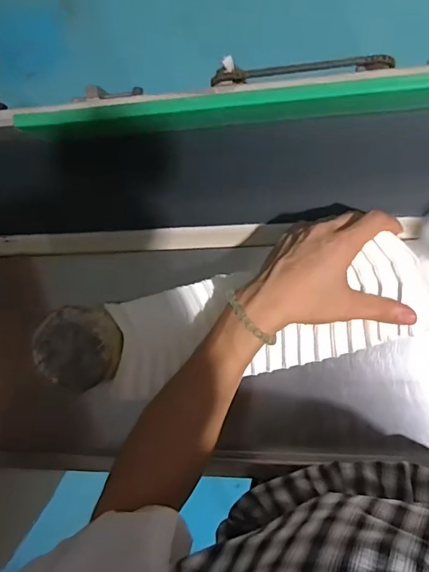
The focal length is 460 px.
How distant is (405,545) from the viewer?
254mm

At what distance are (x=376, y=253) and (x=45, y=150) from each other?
1.327ft

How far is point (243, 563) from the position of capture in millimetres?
278

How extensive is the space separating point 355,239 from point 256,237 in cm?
14.3

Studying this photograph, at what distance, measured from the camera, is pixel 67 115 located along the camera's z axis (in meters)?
0.47

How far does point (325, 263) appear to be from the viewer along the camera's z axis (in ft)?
1.22

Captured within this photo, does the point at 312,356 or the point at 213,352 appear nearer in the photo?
the point at 213,352

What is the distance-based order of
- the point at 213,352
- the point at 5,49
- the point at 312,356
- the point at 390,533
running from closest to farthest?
the point at 390,533 → the point at 213,352 → the point at 312,356 → the point at 5,49

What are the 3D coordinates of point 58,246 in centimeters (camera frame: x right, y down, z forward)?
(-18.3, -4.4, 57.3)

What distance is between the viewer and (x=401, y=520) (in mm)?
294

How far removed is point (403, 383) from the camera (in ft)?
1.50

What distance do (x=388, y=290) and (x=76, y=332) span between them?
28.7 centimetres

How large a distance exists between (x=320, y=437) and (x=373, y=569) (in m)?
0.31

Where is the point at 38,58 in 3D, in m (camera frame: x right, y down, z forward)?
(-0.562, -0.729, 1.616)

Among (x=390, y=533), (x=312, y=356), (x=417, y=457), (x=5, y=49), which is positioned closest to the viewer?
(x=390, y=533)

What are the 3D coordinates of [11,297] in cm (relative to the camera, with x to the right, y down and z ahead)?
(-30.5, 2.1, 73.5)

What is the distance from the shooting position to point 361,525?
10.89 inches

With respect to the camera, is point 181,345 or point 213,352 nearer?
point 213,352

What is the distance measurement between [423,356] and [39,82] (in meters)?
1.57

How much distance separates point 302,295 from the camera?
36.6 centimetres

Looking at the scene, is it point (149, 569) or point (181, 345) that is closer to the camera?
point (149, 569)

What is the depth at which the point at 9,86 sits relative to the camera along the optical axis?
5.299 feet

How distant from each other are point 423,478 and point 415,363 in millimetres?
115
